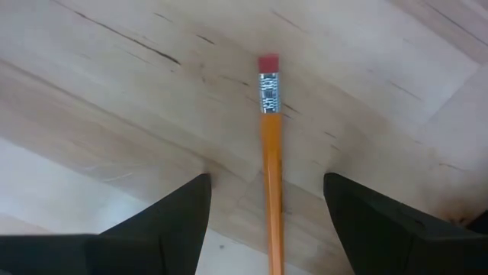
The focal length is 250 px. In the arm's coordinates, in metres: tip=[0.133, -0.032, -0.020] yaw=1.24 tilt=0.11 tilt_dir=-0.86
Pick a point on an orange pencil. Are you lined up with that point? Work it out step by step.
Orange pencil: at (268, 60)
Going straight down, the gripper lands at: (268, 181)
Error right in the picture ≈ -0.002 m
Error up in the picture ≈ 0.051 m
Picture right, in the arm's axes = (cos(yaw), sin(yaw)) = (cos(1.24), sin(1.24)) = (0.325, 0.946)
Picture up, in the arm's axes = (-sin(yaw), cos(yaw)) = (-0.946, 0.325)
Move = error right · picture right + error up · picture up = -0.002 · (0.325, 0.946) + 0.051 · (-0.946, 0.325) = (-0.049, 0.015) m
Goal = tip + move = (0.133, -0.032) + (-0.049, 0.015) = (0.084, -0.017) m
Distance to move = √((-0.049)² + 0.015²) = 0.051 m
Lined up (within 0.02 m)? 0.051 ≥ 0.02, so no
